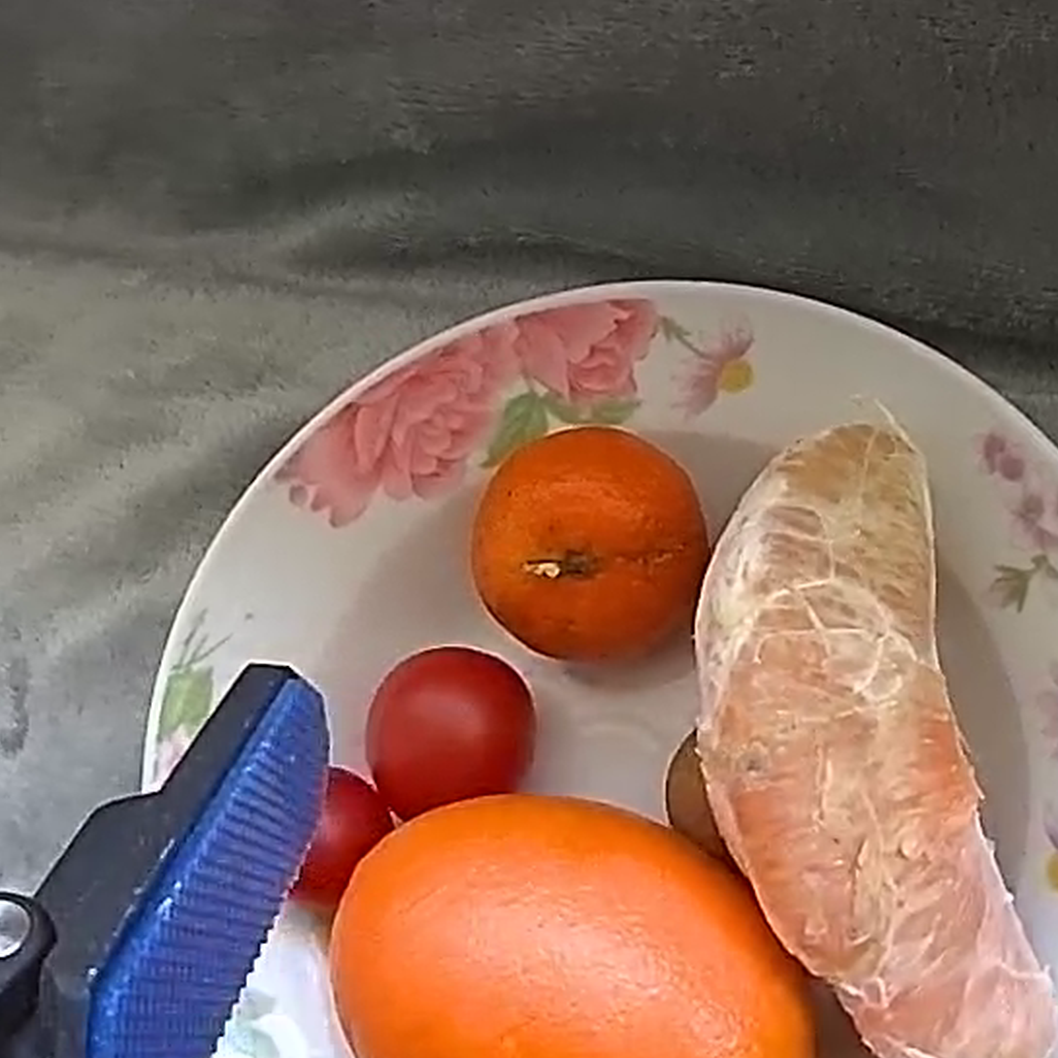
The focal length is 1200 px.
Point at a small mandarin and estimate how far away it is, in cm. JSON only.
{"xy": [591, 540], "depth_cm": 19.5}
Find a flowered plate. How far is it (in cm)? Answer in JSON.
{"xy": [827, 325], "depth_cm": 21.2}
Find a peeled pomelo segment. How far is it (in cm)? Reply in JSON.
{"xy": [849, 761], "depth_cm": 15.7}
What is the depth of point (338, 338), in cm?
26.1
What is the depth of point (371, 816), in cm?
18.9
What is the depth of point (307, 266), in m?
0.29
